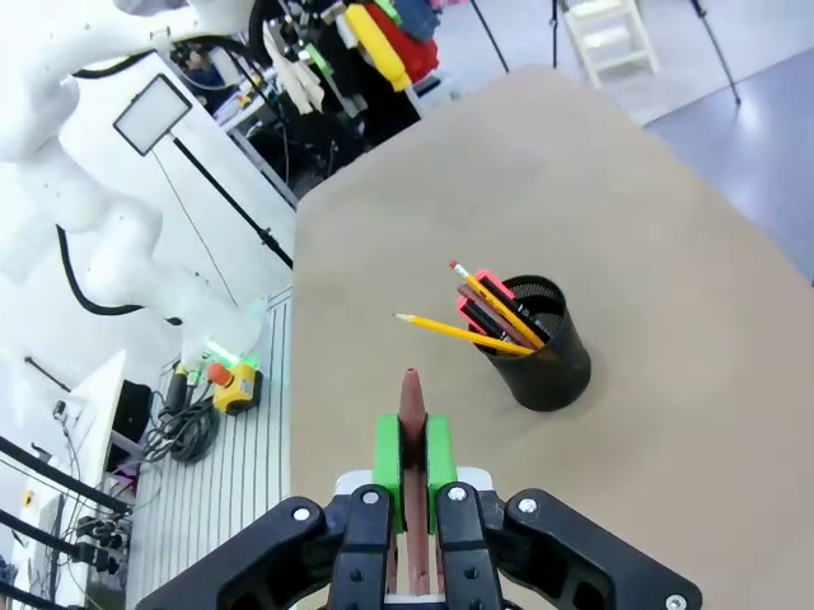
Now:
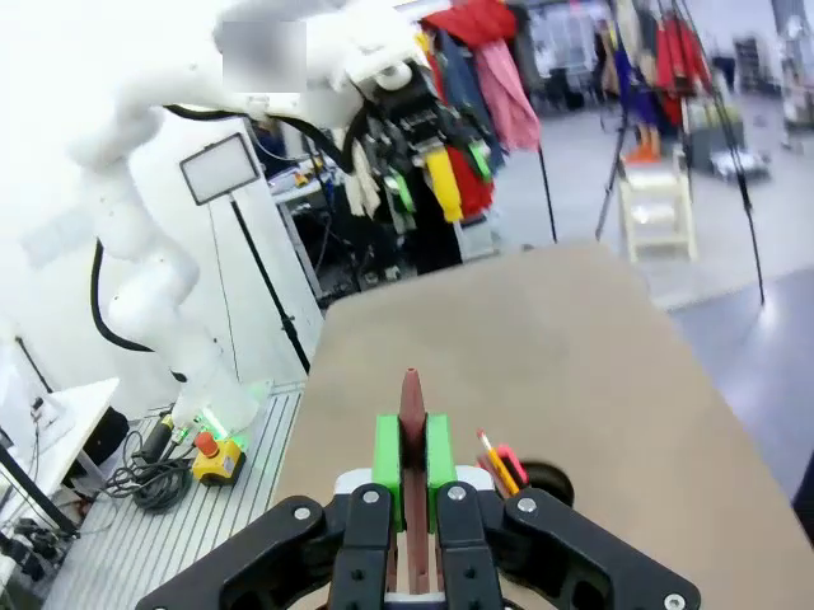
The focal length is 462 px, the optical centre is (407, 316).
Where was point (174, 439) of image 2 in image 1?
[190, 382]
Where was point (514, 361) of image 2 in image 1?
[488, 196]
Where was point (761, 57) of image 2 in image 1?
out of view
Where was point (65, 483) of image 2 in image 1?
[109, 470]
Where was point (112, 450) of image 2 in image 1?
[146, 422]
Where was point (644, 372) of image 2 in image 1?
[622, 174]
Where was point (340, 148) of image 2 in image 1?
[248, 44]
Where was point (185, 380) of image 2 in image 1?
[180, 323]
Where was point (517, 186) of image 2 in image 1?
[459, 40]
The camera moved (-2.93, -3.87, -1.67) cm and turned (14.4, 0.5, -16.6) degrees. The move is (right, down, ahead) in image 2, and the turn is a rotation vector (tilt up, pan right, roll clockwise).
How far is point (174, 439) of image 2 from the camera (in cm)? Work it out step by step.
In image 1: (190, 382)
Lens distortion: too large to triangulate
Estimated depth ≈ 86.6 cm
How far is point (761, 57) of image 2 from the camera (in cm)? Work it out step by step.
In image 1: out of view, so can't triangulate
Estimated depth ≈ 428.2 cm
